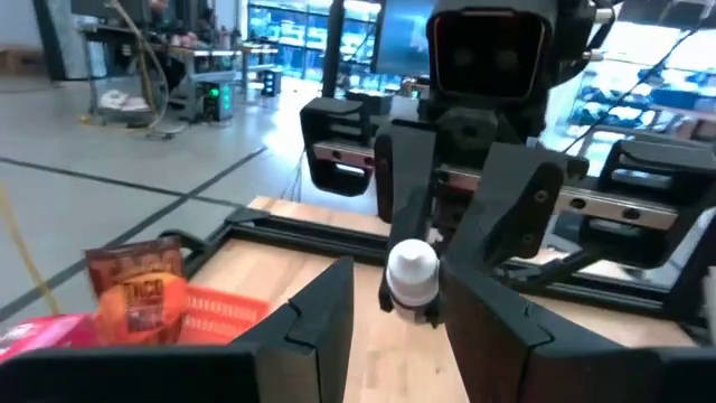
does pixel [141, 88] exceed 28 feet in distance from the camera
=> no
Distance, pixel [141, 88] to pixel [153, 158]? Tell me briefly.
=> Roughly 4.6 feet.
Give the depth of pixel [397, 347] relative to the camera. Tell me briefly.
=> That's 1.4 feet.
In three-dimensional space, how far apart are pixel [8, 155] and pixel [397, 347]? Tell me briefly.
=> Estimated: 11.8 feet.
Are the camera and pixel [153, 158] separated by more than 18 feet?
=> no
What's the range from the camera to pixel [644, 59]? Tell me briefly.
=> I'd say 13.4 feet.
